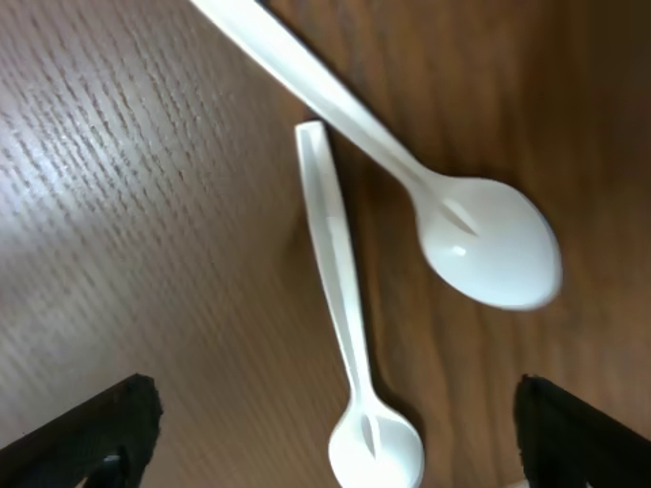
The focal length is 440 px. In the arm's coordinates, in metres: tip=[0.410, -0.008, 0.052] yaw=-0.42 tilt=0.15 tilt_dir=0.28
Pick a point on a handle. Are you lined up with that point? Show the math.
Handle: pixel (326, 216)
Spot straight below the gripper: (308, 280)
Error right in the image ≈ 0.006 m
Error up in the image ≈ 0.023 m
Image right, in the arm's axes = (cos(yaw), sin(yaw)) = (cos(-0.42), sin(-0.42)) = (0.913, -0.408)
Image up, in the arm's axes = (-sin(yaw), cos(yaw)) = (0.408, 0.913)
Move = error right · image right + error up · image up = 0.006 · (0.913, -0.408) + 0.023 · (0.408, 0.913) = (0.015, 0.019) m
Goal = tip + move = (0.410, -0.008) + (0.015, 0.019) = (0.425, 0.011) m
Distance to move = √(0.015² + 0.019²) = 0.024 m
Lined up (within 0.02 m)? 0.024 ≥ 0.02, so no
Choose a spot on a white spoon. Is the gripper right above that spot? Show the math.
White spoon: pixel (375, 445)
Spot straight below the gripper: (308, 280)
Error right in the image ≈ 0.026 m
Error up in the image ≈ -0.074 m
Image right, in the arm's axes = (cos(yaw), sin(yaw)) = (cos(-0.42), sin(-0.42)) = (0.913, -0.408)
Image up, in the arm's axes = (-sin(yaw), cos(yaw)) = (0.408, 0.913)
Move = error right · image right + error up · image up = 0.026 · (0.913, -0.408) + (-0.074) · (0.408, 0.913) = (-0.006, -0.078) m
Goal = tip + move = (0.410, -0.008) + (-0.006, -0.078) = (0.404, -0.086) m
Distance to move = √((-0.006)² + (-0.078)²) = 0.078 m
Lined up (within 0.02 m)? 0.078 ≥ 0.02, so no
